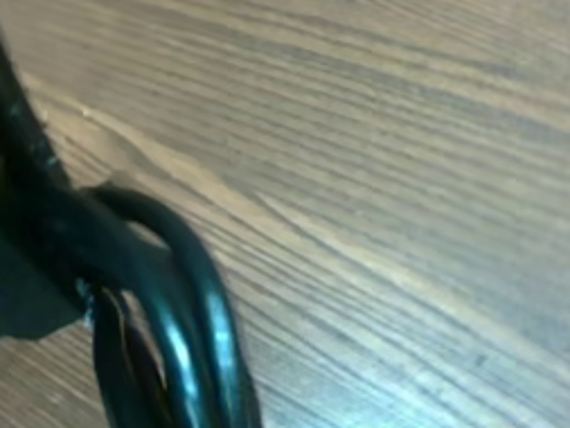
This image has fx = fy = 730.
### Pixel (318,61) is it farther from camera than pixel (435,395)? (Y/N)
Y

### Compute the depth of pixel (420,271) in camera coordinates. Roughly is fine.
12 inches

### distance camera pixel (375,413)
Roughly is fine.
11 inches

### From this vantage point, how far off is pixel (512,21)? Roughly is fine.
15 inches

